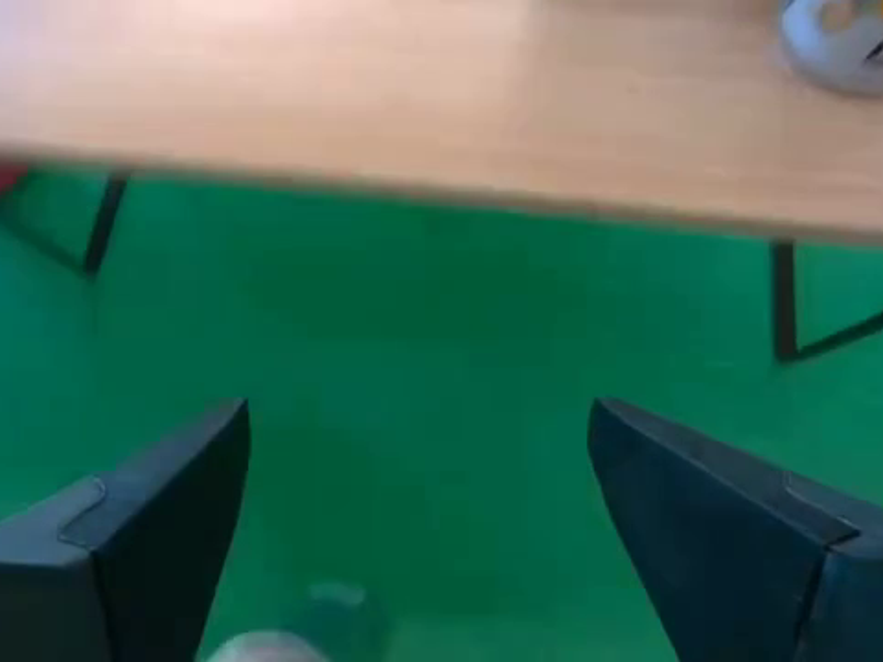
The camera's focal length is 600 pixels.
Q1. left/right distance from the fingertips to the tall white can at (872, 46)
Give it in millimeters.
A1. Roughly 142 millimeters right for the tall white can at (872, 46).

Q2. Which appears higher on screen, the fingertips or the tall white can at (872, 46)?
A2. In the camera image, the tall white can at (872, 46) appears higher than the fingertips.

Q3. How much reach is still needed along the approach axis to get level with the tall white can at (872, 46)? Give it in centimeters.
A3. Approximately 10.7 centimeters.

